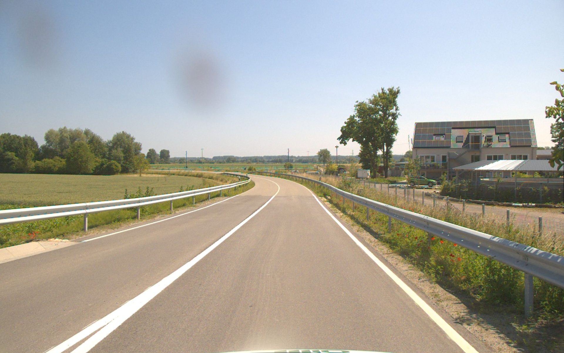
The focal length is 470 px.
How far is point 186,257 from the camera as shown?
8656mm

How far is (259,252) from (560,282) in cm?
583

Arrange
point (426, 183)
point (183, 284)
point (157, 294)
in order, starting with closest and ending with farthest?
point (157, 294) → point (183, 284) → point (426, 183)

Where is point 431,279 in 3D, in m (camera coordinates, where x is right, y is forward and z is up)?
(2.25, 7.38, -1.56)

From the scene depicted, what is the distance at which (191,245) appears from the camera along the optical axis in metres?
10.3

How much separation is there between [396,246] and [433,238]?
1.23 m

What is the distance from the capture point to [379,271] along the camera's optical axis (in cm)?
788

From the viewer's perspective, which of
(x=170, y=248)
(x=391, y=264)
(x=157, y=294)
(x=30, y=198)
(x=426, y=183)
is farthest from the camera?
(x=426, y=183)

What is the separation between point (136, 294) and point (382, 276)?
3.74m

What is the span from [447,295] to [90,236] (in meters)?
9.48

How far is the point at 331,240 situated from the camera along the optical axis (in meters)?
11.7

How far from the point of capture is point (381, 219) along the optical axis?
53.5ft

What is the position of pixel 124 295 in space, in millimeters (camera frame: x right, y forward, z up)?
(-2054, 6005, -1469)

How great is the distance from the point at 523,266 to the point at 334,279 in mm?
2626

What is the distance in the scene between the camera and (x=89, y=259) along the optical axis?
878 centimetres

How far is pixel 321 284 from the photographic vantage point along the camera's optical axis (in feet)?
22.7

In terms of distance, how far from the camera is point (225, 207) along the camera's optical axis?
22.8m

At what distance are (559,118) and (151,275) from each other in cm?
616

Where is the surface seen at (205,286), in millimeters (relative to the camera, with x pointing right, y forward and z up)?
(-1127, 6570, -1481)

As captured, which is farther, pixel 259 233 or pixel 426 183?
pixel 426 183

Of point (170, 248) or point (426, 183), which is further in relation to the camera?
point (426, 183)

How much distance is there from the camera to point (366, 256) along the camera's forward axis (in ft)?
30.2

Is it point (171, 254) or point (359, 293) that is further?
point (171, 254)
